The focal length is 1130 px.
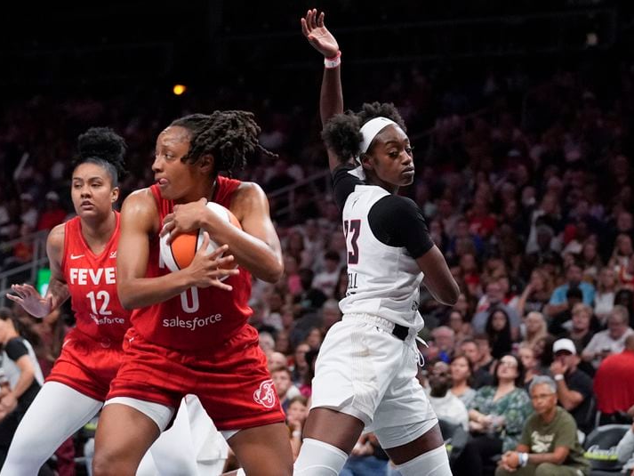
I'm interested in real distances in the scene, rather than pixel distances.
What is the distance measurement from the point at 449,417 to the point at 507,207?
456 centimetres

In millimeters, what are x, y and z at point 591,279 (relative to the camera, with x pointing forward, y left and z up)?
(10799, -2629, -400)

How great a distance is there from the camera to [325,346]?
479cm

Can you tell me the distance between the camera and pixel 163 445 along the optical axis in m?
5.20

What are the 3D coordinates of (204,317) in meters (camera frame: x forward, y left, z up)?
(4.45, 0.44, -0.31)

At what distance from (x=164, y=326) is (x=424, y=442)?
4.14 ft

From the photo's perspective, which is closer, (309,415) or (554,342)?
(309,415)

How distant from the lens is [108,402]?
447cm

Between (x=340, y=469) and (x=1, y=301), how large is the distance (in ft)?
35.7

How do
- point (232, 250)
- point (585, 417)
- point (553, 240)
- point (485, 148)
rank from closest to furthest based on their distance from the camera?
point (232, 250) → point (585, 417) → point (553, 240) → point (485, 148)

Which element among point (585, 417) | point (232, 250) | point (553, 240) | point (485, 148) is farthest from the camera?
point (485, 148)

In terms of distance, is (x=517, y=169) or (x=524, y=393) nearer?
(x=524, y=393)

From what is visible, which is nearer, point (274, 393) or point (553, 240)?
point (274, 393)

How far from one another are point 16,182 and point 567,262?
403 inches

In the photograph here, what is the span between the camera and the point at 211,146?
14.4ft

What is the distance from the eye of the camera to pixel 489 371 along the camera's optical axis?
31.2 ft

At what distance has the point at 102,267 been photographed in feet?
17.5

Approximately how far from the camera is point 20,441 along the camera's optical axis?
5112mm

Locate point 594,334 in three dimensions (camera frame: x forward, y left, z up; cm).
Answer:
(972, -239, -83)

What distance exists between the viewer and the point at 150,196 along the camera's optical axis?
453 cm

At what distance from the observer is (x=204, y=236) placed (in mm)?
4197

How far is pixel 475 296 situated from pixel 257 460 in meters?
7.06

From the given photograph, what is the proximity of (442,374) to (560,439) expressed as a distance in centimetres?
110
